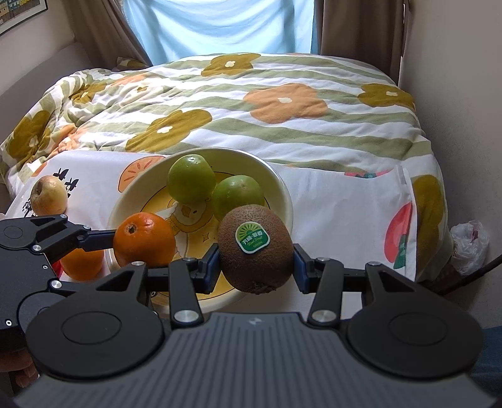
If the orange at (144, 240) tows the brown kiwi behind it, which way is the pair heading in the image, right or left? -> Left
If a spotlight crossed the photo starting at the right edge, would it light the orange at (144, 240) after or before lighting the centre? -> After
